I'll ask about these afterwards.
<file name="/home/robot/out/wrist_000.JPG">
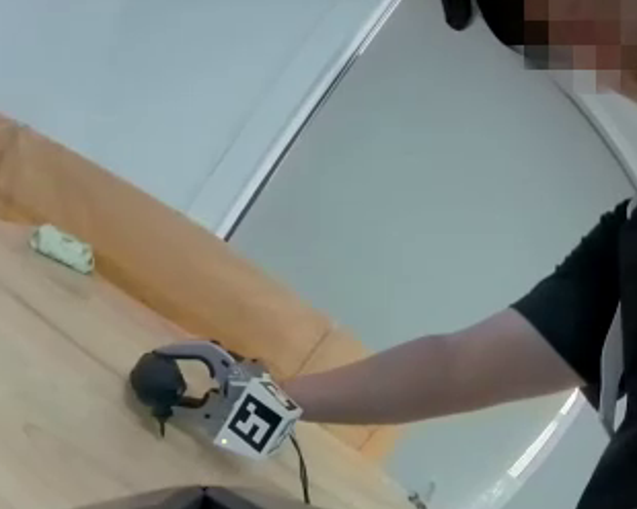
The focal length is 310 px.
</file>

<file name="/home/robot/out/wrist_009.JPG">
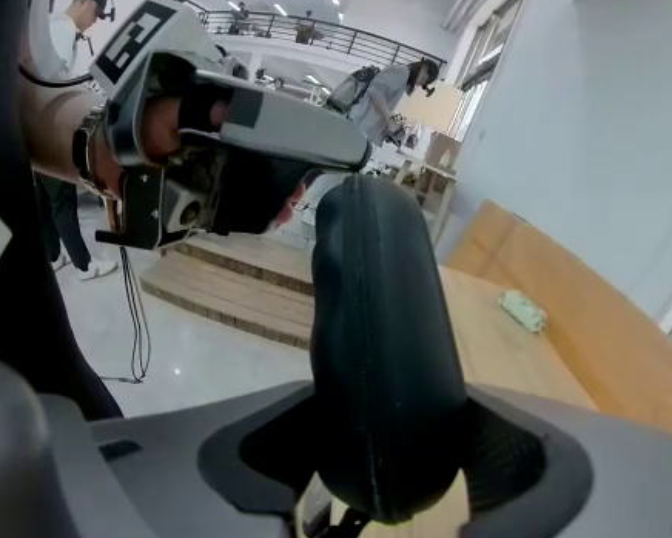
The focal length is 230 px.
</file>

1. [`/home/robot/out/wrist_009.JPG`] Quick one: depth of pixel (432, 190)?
208.6 centimetres
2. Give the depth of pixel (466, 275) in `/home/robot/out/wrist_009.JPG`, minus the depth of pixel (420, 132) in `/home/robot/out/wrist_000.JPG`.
-39.3 centimetres
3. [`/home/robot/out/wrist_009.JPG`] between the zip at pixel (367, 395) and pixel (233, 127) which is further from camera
Pixel (233, 127)
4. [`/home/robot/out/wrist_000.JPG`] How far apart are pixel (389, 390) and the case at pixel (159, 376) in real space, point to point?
30.3 centimetres
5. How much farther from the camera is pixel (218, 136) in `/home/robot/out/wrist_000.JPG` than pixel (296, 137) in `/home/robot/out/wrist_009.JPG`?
76.7 centimetres
